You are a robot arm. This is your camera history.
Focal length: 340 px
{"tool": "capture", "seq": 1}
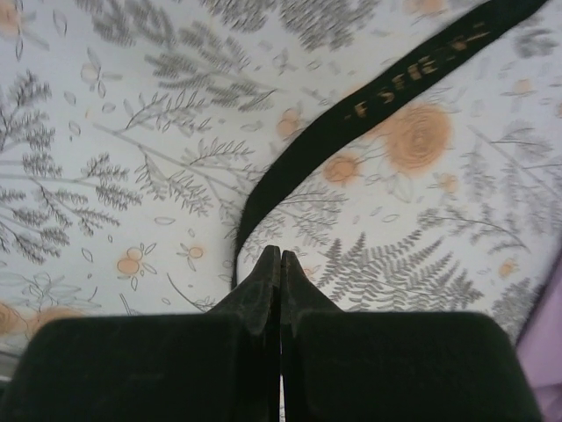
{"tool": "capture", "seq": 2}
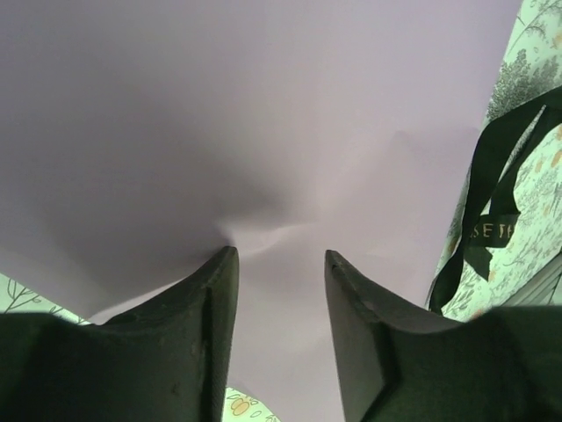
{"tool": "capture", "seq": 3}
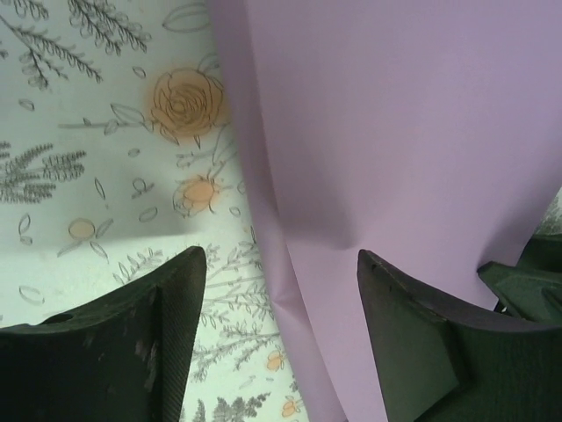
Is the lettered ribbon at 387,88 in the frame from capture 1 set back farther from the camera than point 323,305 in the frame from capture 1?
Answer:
Yes
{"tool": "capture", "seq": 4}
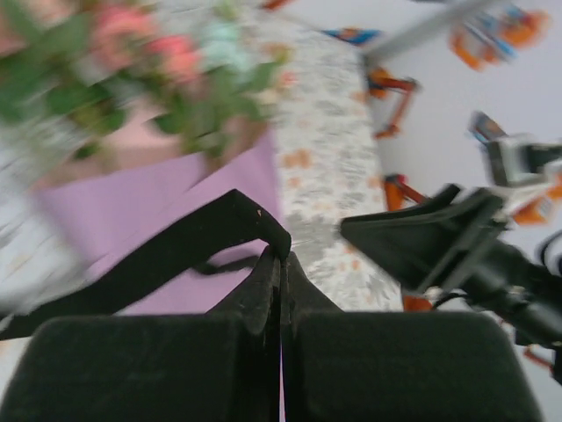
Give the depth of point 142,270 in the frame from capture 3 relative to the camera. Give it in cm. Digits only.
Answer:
15.7
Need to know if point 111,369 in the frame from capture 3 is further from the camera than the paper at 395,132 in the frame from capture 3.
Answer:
No
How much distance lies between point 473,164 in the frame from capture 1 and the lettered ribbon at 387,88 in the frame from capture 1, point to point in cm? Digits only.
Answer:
9.1
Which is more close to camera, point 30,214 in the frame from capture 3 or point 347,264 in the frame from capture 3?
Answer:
point 30,214 in the frame from capture 3
